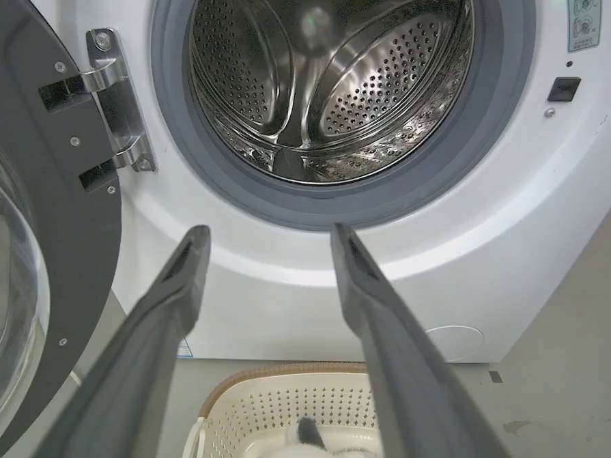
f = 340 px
Depth-wise, the surface at [310, 195] or the surface at [113, 181]: which comes first?
Answer: The surface at [113, 181]
Looking at this photo, is the surface at [259, 336] farther from the camera than the surface at [158, 170]?
Answer: Yes
Find the distance between the surface at [531, 239] and the camera.
Answer: 39.8 cm
What depth does the camera see the surface at [80, 223] at?
Answer: 28.2 cm
What's the range from the camera to the surface at [587, 161]?
Answer: 33.3 cm
